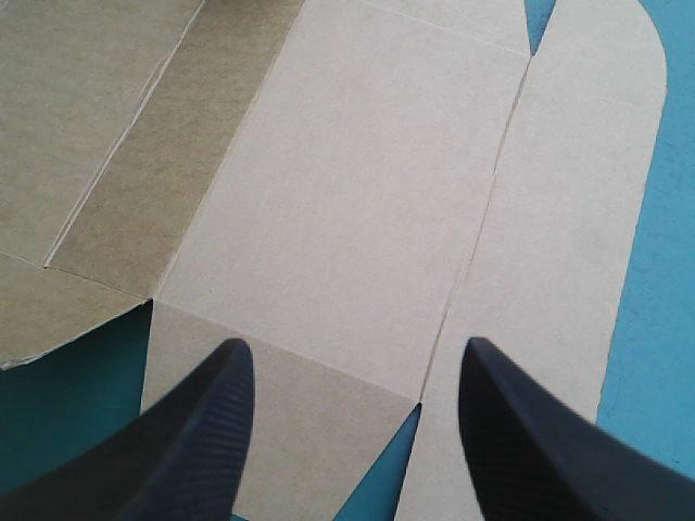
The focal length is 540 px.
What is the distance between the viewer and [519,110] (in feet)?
1.325

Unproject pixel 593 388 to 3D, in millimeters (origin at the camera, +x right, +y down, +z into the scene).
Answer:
(151, 93, 330)

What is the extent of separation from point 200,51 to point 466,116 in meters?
0.219

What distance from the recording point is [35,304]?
1.142ft

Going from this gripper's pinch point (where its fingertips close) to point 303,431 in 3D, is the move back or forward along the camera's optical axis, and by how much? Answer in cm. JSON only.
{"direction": "forward", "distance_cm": 20.6}

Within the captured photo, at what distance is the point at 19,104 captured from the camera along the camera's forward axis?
1.388ft

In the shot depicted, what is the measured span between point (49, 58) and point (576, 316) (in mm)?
444

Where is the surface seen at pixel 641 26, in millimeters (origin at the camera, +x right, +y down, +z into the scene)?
(231, -164, 424)

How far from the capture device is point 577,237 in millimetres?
365

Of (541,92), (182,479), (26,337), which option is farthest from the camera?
(541,92)

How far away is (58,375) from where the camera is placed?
0.348 metres

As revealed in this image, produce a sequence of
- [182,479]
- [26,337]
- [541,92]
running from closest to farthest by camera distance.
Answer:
[182,479], [26,337], [541,92]

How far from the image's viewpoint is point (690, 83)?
1.324 feet

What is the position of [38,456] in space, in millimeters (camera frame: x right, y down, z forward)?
(-189, 136, 331)

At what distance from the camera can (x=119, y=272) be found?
36.9 centimetres

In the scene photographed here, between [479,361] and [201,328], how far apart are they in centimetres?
27.9

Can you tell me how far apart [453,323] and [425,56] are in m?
0.213

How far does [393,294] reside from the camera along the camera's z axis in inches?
14.04

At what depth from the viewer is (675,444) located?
0.318 metres

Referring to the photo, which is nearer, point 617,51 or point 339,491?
point 339,491

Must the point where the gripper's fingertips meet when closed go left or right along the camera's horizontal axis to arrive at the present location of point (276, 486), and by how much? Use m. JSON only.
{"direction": "left", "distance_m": 0.043}

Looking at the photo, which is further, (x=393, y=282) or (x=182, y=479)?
(x=393, y=282)

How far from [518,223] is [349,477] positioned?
0.198 meters

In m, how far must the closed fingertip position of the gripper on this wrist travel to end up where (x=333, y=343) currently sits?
0.227

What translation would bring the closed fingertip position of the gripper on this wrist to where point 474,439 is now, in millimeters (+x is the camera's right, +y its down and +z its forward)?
(24, 9, -13)

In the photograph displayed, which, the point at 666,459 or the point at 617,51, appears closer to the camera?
the point at 666,459
